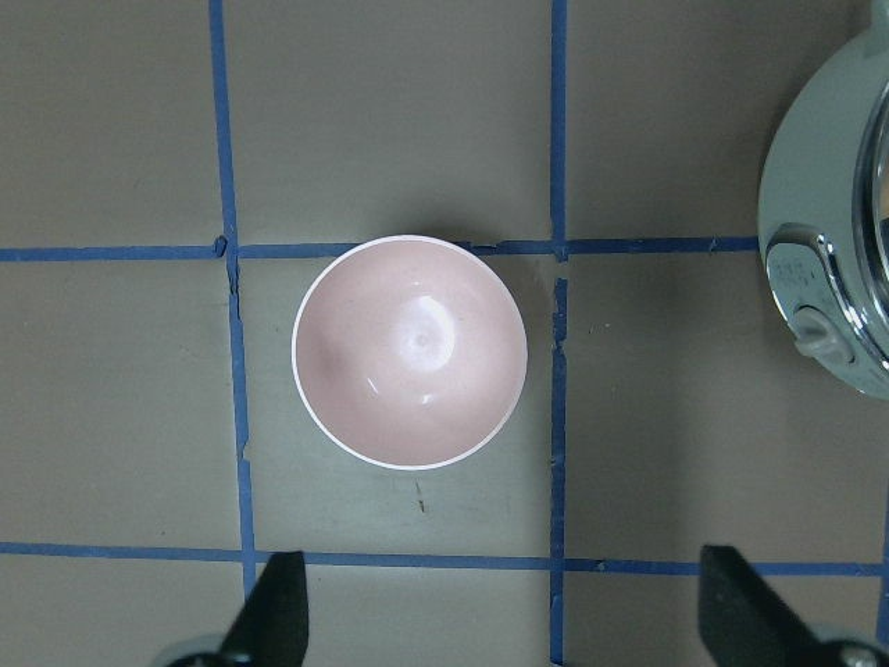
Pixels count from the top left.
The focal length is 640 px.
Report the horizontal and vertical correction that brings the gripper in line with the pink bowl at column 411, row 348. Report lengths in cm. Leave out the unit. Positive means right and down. [-3.9, -1.6]
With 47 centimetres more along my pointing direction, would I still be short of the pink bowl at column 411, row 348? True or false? false
